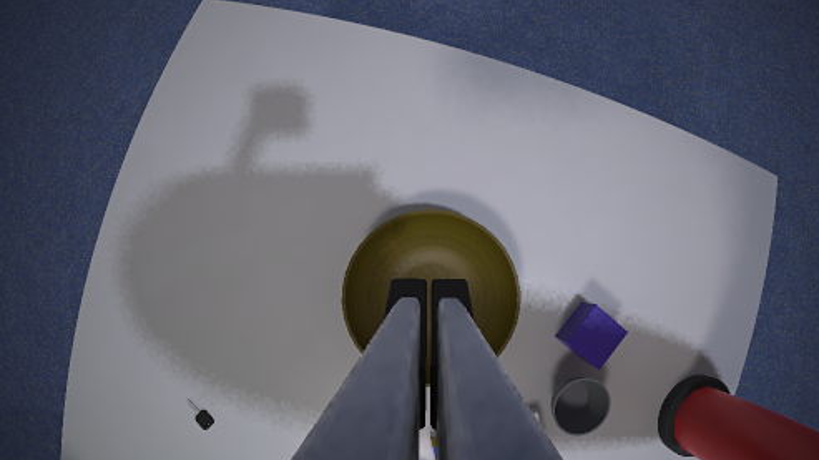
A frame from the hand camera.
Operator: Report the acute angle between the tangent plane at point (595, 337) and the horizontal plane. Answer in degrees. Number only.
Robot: 0
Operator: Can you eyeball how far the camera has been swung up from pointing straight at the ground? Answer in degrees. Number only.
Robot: 8
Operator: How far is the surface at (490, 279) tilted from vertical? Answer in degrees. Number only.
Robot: 47
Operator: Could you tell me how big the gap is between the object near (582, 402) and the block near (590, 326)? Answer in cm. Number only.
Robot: 1.0
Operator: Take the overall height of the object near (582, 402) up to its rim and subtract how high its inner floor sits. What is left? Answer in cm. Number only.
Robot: 3.5
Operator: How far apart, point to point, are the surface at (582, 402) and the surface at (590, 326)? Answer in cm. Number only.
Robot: 8.9
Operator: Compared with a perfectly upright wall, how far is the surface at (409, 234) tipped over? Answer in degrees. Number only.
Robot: 42
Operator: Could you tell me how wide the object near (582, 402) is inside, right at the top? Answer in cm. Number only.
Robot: 5.1
